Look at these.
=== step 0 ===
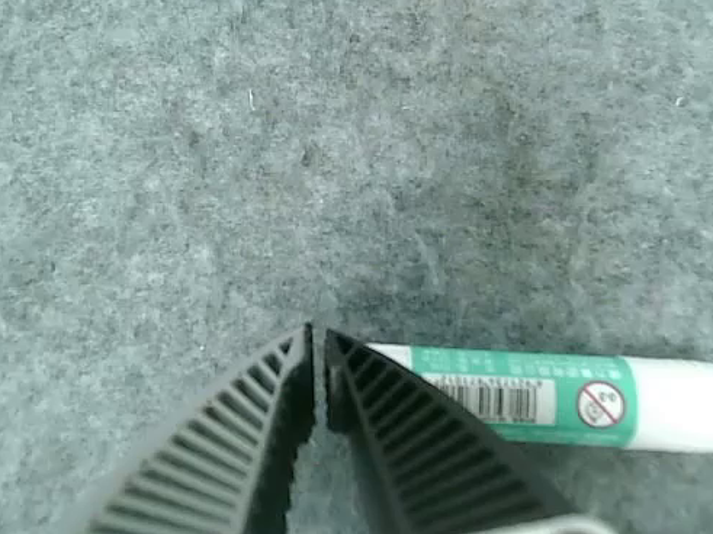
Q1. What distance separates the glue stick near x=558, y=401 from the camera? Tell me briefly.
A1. 5.4in from the camera.

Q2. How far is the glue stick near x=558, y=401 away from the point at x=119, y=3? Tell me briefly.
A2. Roughly 6.1in.

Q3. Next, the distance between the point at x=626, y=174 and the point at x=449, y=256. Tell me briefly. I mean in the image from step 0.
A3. Roughly 2.1in.

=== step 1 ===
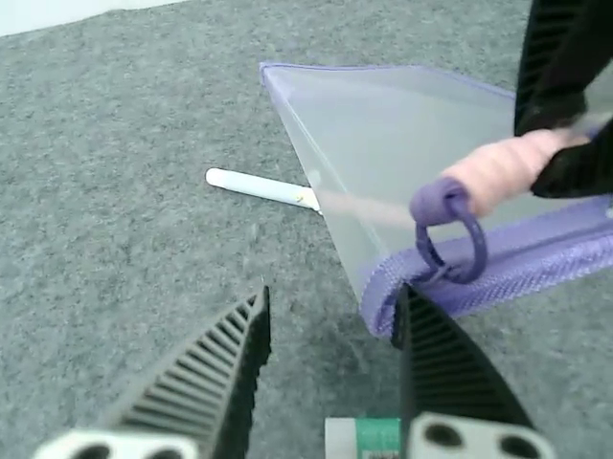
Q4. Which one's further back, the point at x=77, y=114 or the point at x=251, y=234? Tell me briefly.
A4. The point at x=77, y=114 lies farther out.

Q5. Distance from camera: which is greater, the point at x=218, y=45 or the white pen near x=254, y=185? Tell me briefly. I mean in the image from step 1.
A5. The point at x=218, y=45 is the farther one.

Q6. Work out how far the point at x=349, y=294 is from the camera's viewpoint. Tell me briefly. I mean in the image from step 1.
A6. That's 8.8in.

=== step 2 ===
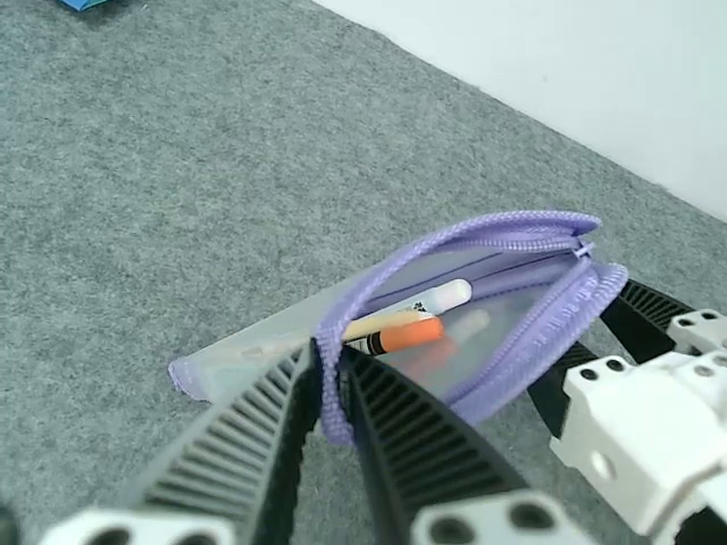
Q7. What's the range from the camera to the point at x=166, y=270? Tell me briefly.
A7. The camera is 12.6in from the point at x=166, y=270.

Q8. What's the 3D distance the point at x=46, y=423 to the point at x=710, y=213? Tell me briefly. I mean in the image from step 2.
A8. Somewhere around 23.1in.

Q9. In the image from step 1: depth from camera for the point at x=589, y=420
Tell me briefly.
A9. 7.2in from the camera.

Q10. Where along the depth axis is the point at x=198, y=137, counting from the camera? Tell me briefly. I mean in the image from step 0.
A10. 6.7in.

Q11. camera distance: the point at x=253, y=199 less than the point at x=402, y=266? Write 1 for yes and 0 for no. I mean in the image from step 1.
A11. 0

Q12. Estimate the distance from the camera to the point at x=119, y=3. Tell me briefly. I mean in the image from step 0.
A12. It's about 7.1in away.

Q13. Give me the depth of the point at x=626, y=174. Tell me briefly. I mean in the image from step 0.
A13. I'd estimate 6.7in.

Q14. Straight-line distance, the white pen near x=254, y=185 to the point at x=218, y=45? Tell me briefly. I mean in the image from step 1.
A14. Somewhere around 6.3in.

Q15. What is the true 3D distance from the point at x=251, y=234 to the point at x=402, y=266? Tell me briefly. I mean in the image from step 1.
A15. I get 5.4in.

